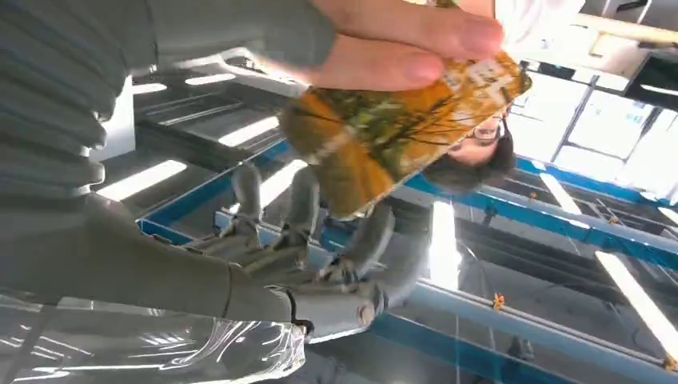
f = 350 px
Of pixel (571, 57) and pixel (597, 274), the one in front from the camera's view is pixel (571, 57).
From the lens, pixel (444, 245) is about 306 cm away.
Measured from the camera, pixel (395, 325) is 239 cm away.
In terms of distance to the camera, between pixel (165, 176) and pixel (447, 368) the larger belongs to pixel (165, 176).
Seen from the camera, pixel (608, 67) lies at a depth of 260 cm.
